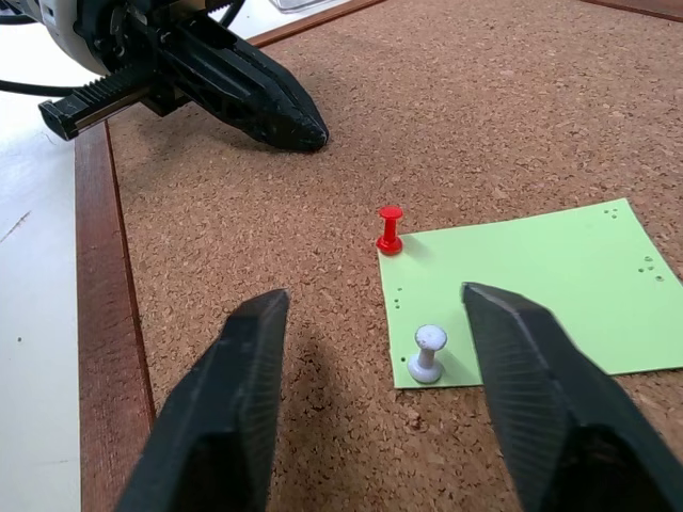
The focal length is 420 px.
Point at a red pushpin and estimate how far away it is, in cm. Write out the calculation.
Location: (390, 244)
Edge pixels: (389, 206), (389, 255)
Span in the image = 255 - 206 = 49 px
True span ≈ 1.5 cm
Depth = focal length * true span / span in the image = 420 * 1.5 / 49 = 12.9 cm
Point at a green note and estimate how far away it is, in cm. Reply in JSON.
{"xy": [587, 261], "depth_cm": 11.1}
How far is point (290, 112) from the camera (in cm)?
16.3
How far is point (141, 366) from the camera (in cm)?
11.4
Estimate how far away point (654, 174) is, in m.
0.127
